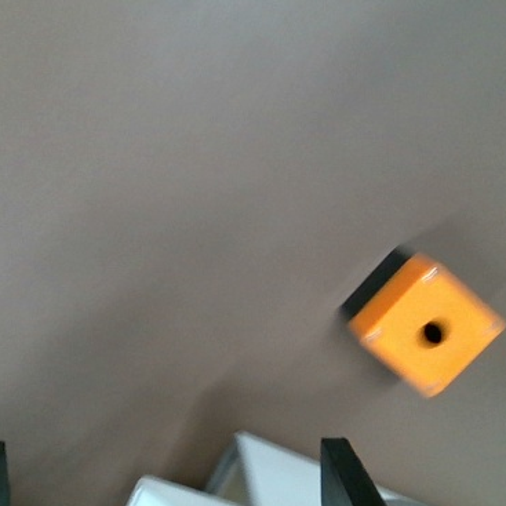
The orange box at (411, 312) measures 3.8 in across.
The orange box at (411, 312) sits 15.2 in from the camera.
